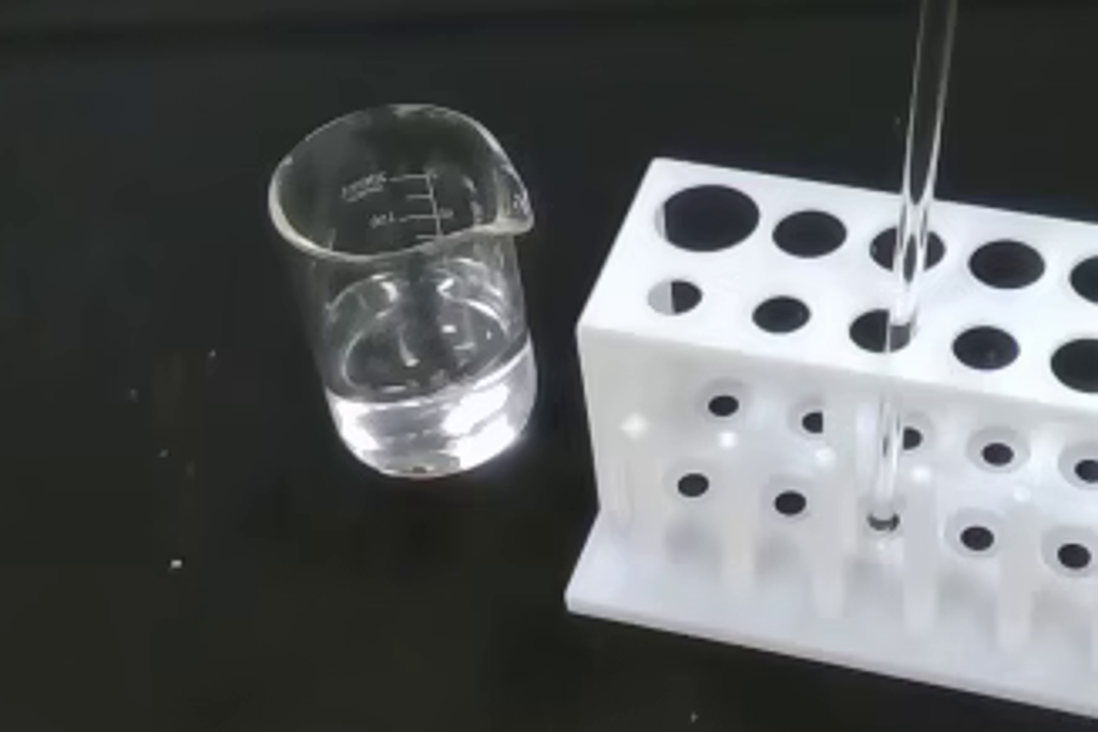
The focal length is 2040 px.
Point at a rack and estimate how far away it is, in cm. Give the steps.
Location: (1015, 434)
Edges: (956, 687), (1039, 218)
Apparent size = sqrt((1039 - 956)^2 + (687 - 218)^2) = 476 px
Actual size ≈ 13.2 cm
Depth = focal length * actual size / apparent size = 2040 * 13.2 / 476 = 56.6 cm
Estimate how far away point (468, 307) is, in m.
0.602
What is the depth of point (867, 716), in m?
0.566
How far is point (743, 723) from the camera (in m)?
0.566
